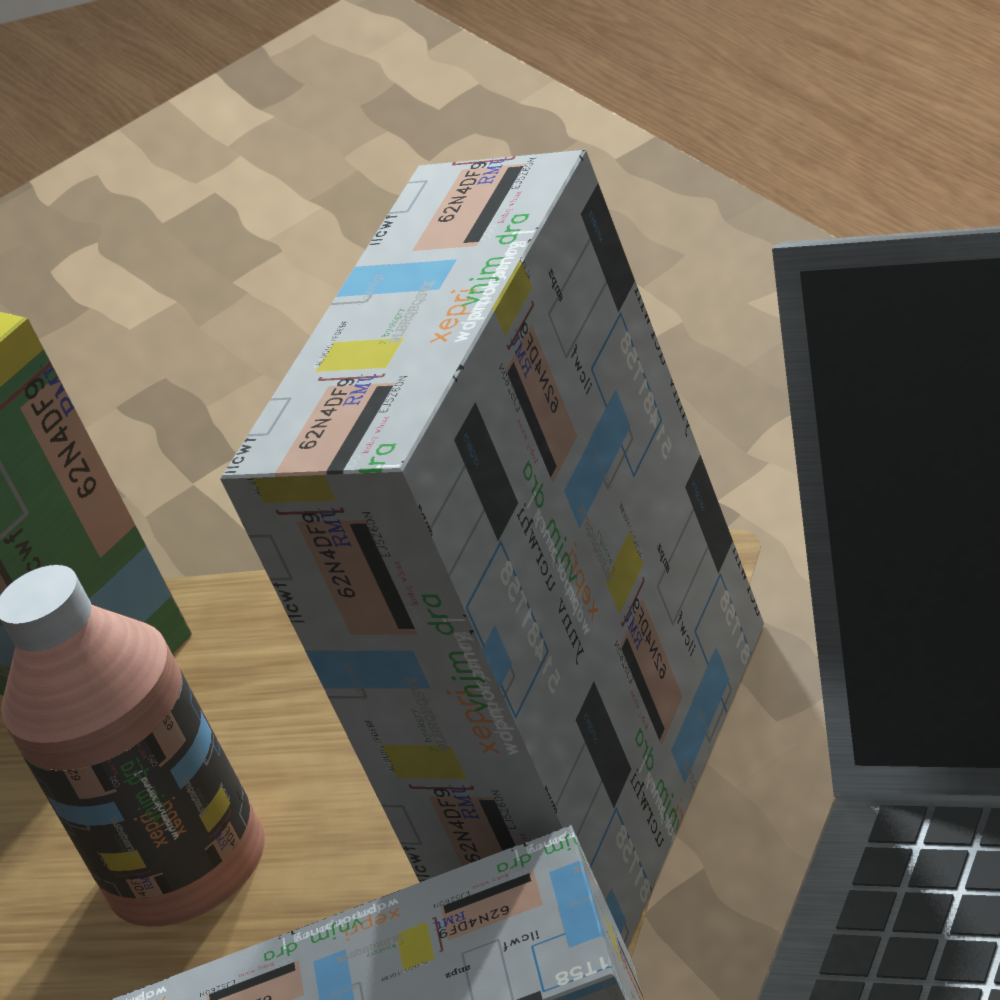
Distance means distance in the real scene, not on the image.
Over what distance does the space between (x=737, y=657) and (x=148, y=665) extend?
0.210 m

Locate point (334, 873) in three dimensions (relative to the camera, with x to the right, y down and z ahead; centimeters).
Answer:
(-5.9, 13.3, 107.9)

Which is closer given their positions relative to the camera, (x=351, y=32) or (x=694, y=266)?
(x=694, y=266)

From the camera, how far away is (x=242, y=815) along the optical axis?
1.091m

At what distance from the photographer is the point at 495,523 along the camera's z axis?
3.042ft

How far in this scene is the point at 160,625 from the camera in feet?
3.973

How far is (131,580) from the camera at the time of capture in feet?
3.922

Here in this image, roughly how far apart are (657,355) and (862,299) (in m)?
0.094

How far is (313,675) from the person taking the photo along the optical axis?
1176mm

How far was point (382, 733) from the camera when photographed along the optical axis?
3.152 feet

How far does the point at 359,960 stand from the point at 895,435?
0.238 m

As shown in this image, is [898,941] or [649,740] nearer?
[898,941]

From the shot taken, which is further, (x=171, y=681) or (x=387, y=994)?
(x=171, y=681)

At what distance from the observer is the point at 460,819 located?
0.976m

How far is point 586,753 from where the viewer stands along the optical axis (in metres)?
0.977

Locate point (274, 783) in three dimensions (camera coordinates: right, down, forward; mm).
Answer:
(-84, 106, 1132)

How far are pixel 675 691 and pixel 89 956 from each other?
23.6 centimetres

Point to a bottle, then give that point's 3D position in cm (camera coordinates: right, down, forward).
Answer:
(124,754), at (-13.0, 8.8, 104.3)
